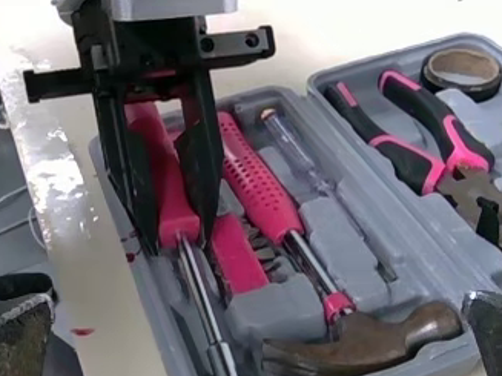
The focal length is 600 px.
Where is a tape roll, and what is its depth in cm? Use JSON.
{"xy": [468, 69], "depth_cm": 34.3}
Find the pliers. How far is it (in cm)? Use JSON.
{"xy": [458, 175], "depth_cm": 28.6}
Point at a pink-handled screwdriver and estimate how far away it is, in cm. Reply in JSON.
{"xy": [178, 221], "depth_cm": 26.0}
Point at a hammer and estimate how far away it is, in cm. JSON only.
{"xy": [366, 344], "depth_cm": 22.4}
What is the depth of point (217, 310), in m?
0.248
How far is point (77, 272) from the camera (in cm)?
28.9
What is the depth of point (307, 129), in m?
0.314
